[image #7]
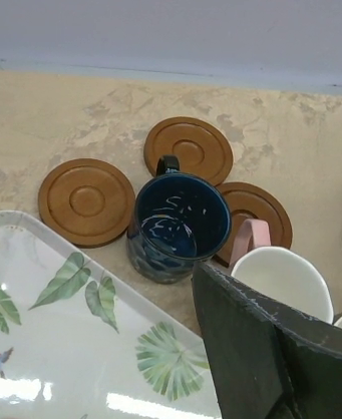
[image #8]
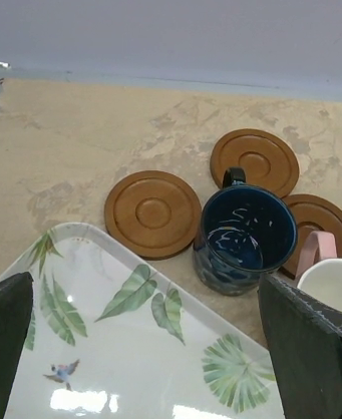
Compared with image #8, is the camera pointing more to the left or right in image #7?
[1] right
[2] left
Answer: 1
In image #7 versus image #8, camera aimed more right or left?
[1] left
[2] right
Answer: 2
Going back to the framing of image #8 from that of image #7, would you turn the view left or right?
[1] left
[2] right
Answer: 1
